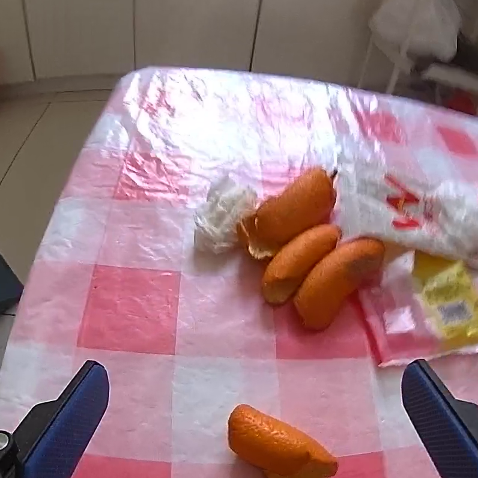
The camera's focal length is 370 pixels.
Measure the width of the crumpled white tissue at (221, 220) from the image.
3.0 centimeters.
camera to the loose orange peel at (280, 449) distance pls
14.6 centimeters.
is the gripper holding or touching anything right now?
No, nothing
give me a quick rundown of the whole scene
A table with a shiny pink and white checked cover has several orange peel pieces on it, along with a crumpled white tissue and some plastic packaging on the right. Pale panels and a tiled floor are visible behind the table.
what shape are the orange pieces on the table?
They are elongated and curled, with rounded ends.
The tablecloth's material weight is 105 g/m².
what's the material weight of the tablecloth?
The tablecloth's material weight is 105 g/m².
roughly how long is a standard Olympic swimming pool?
50 metres
